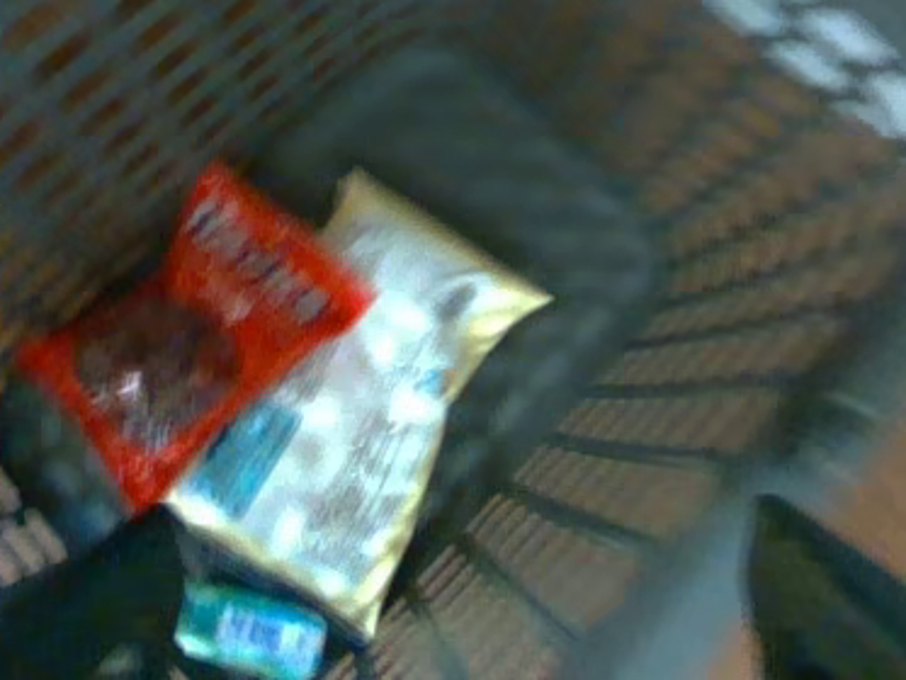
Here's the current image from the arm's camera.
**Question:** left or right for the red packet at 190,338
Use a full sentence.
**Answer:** To reach the red packet at 190,338, the hand has to go left.

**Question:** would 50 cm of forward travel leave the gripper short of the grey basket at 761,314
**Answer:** No

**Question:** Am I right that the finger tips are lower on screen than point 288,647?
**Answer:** No.

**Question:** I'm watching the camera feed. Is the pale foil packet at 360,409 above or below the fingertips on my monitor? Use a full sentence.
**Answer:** The pale foil packet at 360,409 appears above the fingertips in the image.

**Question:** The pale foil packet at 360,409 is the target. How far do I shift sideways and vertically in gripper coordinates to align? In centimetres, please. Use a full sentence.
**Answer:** The alignment correction needed for the pale foil packet at 360,409 in the end effector's frame is 5.8 cm left and 18.1 cm down.

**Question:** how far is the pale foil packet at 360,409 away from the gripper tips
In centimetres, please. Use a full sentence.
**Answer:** The Euclidean distance from the gripper fingertips to the pale foil packet at 360,409 is 33.1 cm.

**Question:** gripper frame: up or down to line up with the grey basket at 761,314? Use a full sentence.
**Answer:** In the tool frame, the vertical direction toward the grey basket at 761,314 is down.

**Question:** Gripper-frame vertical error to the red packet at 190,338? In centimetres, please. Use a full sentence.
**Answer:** For the arm to point straight at the red packet at 190,338, its up/down shift in the end effector's frame is 14.5 cm down.

